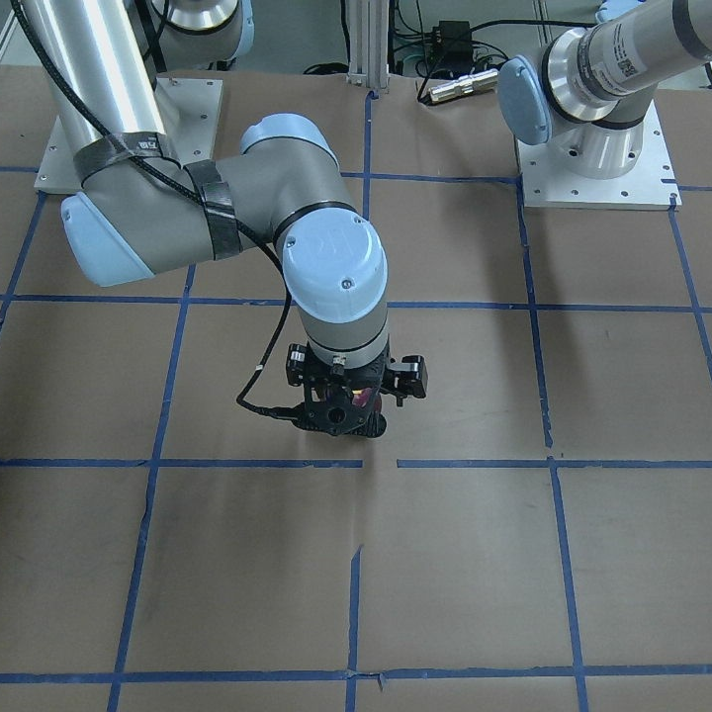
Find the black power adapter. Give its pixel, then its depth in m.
(449, 44), 2.286 m
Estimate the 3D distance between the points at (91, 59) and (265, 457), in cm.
48.2
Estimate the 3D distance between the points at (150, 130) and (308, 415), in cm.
27.1
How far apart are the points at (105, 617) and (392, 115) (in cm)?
85.9
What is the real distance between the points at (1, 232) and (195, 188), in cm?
63.7
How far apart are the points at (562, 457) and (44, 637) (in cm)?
62.2
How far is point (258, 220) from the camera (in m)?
0.56
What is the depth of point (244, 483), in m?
0.83
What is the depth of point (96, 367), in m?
0.90
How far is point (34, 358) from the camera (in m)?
0.90
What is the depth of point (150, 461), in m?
0.84
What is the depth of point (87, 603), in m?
0.76
